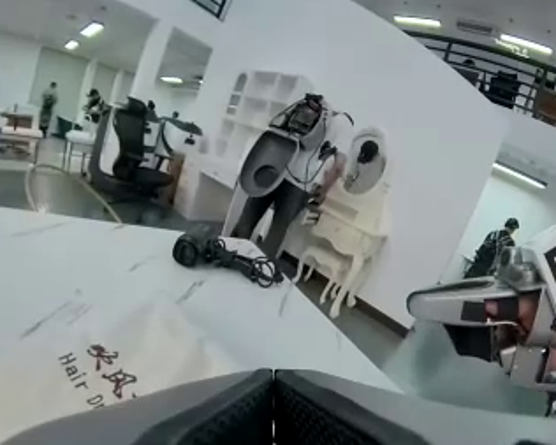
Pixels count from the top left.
1. Report the depth value at the spot at (204, 97). Give it in cm.
375
2. how far is the spot at (78, 185) from the spot at (204, 97) in real life
Give it in cm.
217
3. In this picture, how far from the camera is the spot at (366, 349)? Give it in cm.
184
4. What's the spatial distance between the spot at (421, 29) and the spot at (307, 2)? Give it in cm.
477
